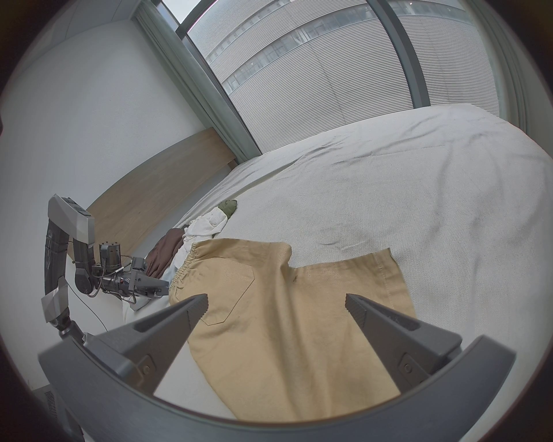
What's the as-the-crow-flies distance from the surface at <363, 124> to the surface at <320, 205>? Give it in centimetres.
Around 71.1 centimetres.
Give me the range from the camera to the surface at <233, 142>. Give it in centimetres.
About 126.3 centimetres.
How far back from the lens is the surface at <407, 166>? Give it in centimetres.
25.8 centimetres.
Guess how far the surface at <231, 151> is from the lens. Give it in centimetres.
I'd estimate 135.9 centimetres.
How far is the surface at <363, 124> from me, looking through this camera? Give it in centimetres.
Looks like 65.4 centimetres.
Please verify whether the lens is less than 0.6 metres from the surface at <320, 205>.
Yes
